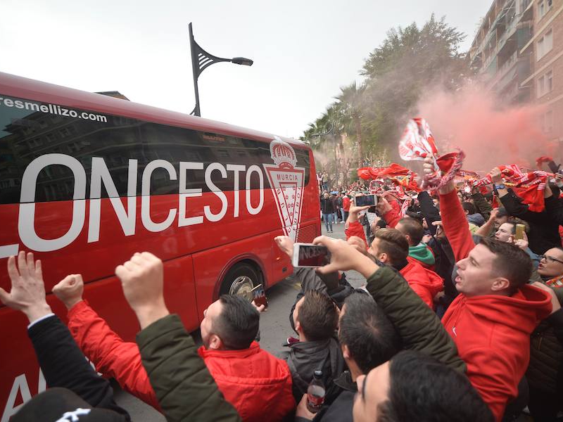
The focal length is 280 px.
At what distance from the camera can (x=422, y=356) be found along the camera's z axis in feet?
3.36

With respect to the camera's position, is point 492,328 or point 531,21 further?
point 531,21

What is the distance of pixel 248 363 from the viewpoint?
1.54 meters

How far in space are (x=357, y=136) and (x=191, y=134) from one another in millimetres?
32585

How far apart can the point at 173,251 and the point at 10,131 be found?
2.00 m

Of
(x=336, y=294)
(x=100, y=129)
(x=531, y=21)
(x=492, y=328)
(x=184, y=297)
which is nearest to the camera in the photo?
(x=492, y=328)

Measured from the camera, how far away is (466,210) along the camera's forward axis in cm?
586

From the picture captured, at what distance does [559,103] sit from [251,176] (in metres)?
24.8

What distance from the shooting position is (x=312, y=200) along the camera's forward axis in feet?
23.2

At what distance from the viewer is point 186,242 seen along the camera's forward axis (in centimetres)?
393

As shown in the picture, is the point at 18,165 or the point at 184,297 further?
the point at 184,297

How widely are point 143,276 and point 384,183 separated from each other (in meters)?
14.4

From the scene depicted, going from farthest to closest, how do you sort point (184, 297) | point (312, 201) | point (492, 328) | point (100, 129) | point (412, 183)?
point (312, 201) → point (412, 183) → point (184, 297) → point (100, 129) → point (492, 328)

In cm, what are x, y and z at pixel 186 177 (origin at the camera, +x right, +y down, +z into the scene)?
(-132, -46, 394)

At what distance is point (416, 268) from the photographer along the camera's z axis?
2.64 metres

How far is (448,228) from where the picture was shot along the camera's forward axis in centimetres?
233

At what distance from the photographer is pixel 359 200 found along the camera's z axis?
341cm

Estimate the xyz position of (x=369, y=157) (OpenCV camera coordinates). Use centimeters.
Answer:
(1280, -776, 4140)

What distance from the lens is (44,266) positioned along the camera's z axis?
104 inches

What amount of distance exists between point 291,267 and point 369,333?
498cm

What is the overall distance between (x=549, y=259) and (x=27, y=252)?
15.4ft

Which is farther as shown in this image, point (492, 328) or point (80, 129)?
point (80, 129)

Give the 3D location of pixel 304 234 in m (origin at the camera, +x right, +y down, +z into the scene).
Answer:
(0.54, 0.55, 6.68)
